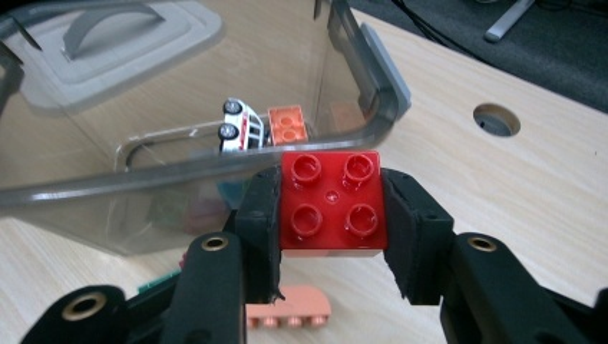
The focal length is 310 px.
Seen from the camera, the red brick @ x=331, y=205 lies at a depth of 96 mm.
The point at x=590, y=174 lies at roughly 302 mm from the camera.
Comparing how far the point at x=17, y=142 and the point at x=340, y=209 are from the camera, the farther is the point at x=17, y=142.
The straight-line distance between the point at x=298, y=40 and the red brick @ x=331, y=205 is 236 mm.
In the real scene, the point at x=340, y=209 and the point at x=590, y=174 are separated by 339 mm, point to point.
